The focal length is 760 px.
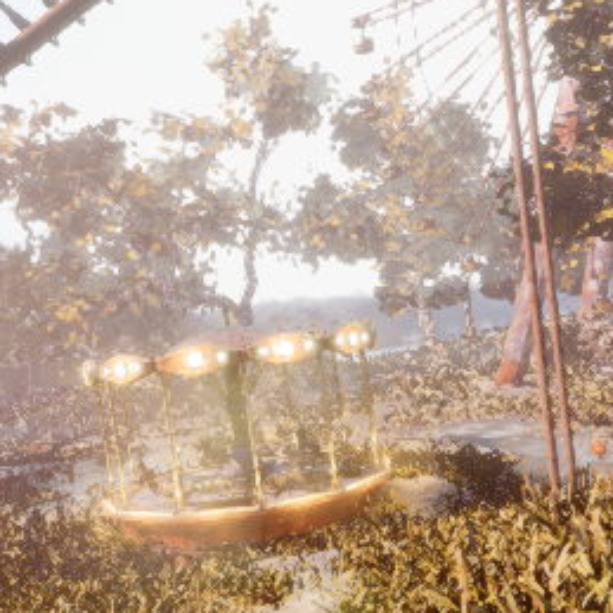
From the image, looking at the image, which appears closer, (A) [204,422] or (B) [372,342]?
(B) [372,342]

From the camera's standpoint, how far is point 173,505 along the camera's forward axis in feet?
60.9

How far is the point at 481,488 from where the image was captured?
62.9 feet

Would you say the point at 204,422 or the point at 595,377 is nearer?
the point at 595,377

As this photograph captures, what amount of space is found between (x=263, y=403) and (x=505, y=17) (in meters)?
49.4

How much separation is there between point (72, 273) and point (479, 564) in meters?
65.5

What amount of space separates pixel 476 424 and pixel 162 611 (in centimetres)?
3025

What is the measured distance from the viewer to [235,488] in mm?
19927

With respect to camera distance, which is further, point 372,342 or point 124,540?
point 372,342

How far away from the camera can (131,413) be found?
62.8m

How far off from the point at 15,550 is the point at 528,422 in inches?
999

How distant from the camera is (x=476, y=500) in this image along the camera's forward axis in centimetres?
1783

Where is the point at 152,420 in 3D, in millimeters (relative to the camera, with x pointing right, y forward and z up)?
(-12768, 60763, -9624)

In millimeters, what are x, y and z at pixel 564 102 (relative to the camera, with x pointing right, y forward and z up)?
(15508, 48990, 11995)

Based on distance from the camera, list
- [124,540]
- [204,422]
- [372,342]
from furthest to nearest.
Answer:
[204,422] > [372,342] > [124,540]

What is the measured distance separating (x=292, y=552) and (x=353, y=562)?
4858 mm

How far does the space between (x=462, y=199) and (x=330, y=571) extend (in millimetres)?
72852

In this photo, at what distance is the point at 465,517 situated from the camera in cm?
1650

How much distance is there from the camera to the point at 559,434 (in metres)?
32.7

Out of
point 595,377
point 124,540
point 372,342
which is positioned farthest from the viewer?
point 595,377

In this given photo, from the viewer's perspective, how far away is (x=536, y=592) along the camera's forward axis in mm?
8275

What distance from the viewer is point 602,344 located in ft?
158

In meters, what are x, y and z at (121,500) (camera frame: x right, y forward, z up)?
(-4.63, 18.17, -4.91)
